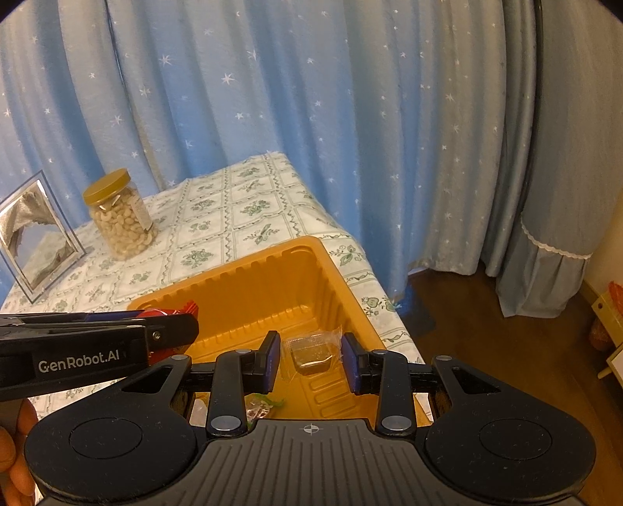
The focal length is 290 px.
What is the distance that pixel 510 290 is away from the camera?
1.020 m

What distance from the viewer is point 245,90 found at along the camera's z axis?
0.580 meters

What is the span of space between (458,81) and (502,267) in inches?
32.18

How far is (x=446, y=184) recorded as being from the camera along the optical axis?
3.261 ft

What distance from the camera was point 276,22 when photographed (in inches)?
20.64

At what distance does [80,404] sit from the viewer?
0.051 meters

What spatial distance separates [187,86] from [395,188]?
64.3 centimetres

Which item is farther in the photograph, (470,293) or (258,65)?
(470,293)

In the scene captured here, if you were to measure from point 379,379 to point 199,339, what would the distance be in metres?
0.247

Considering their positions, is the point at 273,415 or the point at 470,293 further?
the point at 470,293

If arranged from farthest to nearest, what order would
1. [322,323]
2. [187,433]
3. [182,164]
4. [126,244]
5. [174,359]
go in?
[182,164] > [126,244] > [322,323] > [174,359] > [187,433]

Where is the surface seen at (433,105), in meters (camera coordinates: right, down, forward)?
(0.395, -0.525, 0.766)

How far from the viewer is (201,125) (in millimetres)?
649

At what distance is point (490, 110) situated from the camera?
0.723m

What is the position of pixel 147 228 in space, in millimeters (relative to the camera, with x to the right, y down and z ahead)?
(-285, -72, 452)

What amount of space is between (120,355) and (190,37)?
73.4cm

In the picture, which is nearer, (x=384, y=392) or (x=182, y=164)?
(x=384, y=392)

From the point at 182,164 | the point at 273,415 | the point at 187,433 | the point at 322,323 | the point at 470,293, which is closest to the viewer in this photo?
the point at 187,433

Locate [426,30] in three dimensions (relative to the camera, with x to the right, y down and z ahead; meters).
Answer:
(0.332, -0.683, 0.574)

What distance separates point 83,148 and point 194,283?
0.693 meters

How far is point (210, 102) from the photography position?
23.46 inches

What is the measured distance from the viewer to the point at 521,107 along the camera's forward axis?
2.219 ft

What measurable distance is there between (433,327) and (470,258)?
0.359 metres
